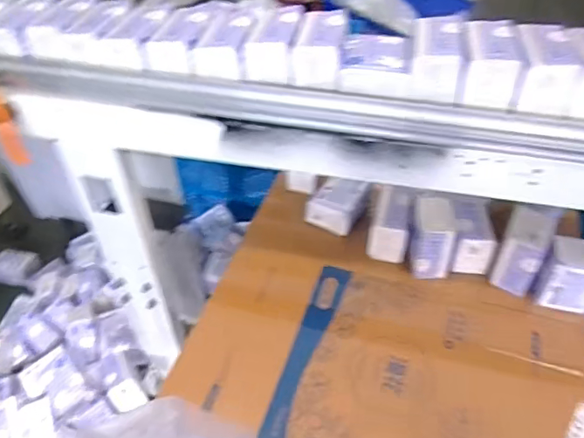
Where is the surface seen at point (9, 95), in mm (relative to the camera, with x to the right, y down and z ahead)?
(-417, -182, 739)

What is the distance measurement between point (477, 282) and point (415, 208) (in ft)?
0.57

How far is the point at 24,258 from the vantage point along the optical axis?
1.63 metres

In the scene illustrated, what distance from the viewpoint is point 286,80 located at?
0.66m

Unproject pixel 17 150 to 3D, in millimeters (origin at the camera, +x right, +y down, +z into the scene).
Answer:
(-428, -107, 779)

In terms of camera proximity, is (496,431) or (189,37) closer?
(189,37)

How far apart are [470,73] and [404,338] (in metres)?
0.44

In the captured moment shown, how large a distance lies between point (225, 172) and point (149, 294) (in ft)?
1.50

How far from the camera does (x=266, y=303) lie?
0.88 metres

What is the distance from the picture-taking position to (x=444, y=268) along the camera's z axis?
2.968 ft

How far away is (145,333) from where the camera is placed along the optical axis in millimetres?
1126

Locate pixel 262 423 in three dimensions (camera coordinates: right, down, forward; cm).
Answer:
(-4.5, 30.8, 75.3)

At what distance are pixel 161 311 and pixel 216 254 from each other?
236mm

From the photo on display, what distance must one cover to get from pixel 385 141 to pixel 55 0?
561mm

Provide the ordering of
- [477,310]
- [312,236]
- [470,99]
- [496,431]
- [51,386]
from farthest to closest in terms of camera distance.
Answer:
[51,386] > [312,236] > [477,310] > [496,431] > [470,99]

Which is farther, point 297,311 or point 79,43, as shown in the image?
point 297,311

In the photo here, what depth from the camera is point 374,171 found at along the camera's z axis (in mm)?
672

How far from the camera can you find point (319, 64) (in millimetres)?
640

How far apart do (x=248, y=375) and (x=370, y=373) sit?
19.4 centimetres

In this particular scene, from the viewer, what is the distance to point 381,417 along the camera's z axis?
2.457 feet

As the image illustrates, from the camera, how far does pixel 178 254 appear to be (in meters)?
1.20

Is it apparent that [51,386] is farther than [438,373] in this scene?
Yes

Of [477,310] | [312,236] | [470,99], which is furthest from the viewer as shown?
[312,236]
